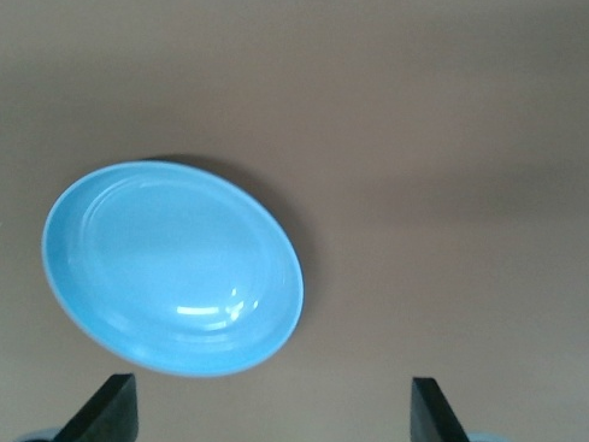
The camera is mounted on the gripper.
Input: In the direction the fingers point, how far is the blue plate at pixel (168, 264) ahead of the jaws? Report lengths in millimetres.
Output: Estimated 209 millimetres.
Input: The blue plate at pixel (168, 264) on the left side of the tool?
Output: Yes.
